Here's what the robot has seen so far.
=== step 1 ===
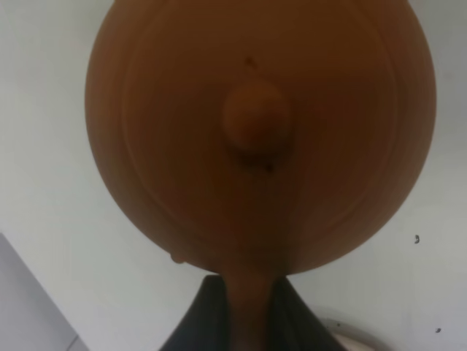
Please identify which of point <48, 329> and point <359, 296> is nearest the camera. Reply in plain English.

Point <359, 296>, by the look of it.

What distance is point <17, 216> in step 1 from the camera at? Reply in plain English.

About 33.4cm.

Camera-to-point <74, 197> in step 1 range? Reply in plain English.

Looks like 31.1cm.

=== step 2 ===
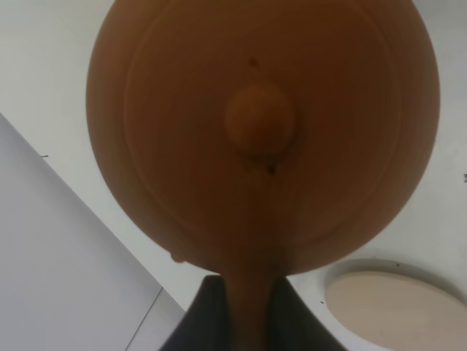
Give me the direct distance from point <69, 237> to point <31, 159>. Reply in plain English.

About 7.5cm, straight-line.

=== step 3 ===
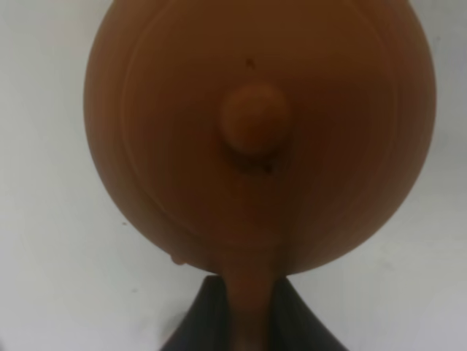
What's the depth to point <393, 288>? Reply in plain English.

About 30.1cm from the camera.

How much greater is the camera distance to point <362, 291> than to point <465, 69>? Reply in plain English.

10.6cm more distance.

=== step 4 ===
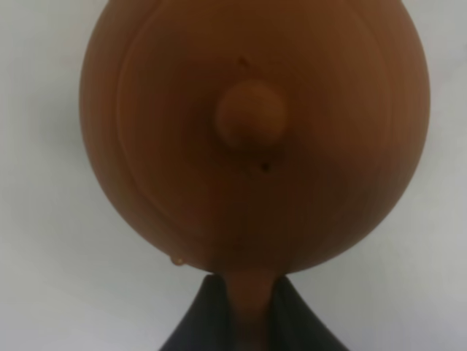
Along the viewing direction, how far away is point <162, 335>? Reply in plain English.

Maybe 27.0cm.

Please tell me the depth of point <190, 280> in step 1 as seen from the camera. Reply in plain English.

About 33.0cm.

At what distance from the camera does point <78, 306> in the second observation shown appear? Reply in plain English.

It's 39.5cm away.

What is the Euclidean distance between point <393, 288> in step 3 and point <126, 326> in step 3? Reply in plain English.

Roughly 19.8cm.

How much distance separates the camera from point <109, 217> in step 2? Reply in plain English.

Point <109, 217> in step 2 sits about 39.8cm away.

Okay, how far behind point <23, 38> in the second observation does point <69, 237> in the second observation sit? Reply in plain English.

Point <69, 237> in the second observation is 11.0cm farther back.

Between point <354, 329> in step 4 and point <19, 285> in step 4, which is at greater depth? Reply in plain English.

Point <19, 285> in step 4 is the farther one.

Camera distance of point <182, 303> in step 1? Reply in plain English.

It's roughly 35.0cm from the lens.

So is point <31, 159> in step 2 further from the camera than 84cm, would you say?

no

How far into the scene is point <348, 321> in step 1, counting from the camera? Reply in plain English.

31.1cm from the camera.

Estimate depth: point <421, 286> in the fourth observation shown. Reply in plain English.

It's roughly 22.2cm from the lens.

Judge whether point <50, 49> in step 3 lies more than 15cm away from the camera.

yes

